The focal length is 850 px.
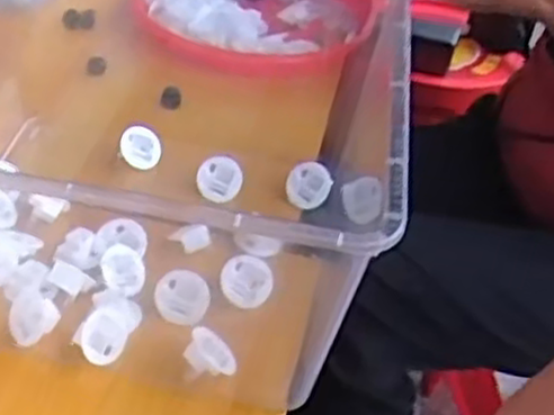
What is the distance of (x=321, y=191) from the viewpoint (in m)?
0.617

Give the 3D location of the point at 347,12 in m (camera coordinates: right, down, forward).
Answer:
(0.063, -0.184, 0.831)

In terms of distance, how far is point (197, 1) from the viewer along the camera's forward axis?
77.2 centimetres

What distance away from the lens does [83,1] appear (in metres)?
0.779

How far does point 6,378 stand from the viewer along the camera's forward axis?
0.461 meters

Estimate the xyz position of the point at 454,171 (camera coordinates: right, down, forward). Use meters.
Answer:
(0.152, -0.031, 0.785)

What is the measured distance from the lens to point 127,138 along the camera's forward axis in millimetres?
613

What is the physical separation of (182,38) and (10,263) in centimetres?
30.0

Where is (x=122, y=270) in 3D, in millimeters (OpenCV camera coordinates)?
(-98, 39, 525)

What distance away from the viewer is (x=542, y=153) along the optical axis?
76.9 cm

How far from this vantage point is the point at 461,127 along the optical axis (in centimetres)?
77.6

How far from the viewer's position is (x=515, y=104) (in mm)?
764

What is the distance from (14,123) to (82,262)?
176 mm

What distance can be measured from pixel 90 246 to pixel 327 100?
30.7cm

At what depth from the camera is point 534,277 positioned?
658mm
